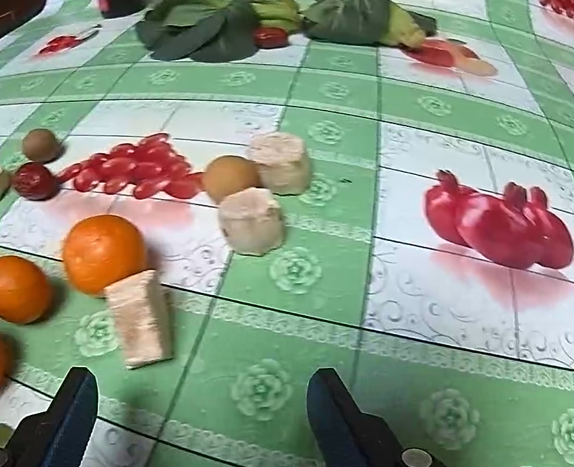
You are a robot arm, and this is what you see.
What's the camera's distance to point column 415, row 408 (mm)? 131mm.
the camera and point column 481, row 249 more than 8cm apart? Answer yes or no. Yes.
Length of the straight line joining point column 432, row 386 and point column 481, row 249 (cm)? 7.4cm.
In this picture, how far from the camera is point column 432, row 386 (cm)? 13.7cm.
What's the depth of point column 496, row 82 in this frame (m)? 0.296m.
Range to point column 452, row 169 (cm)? 21.6cm.
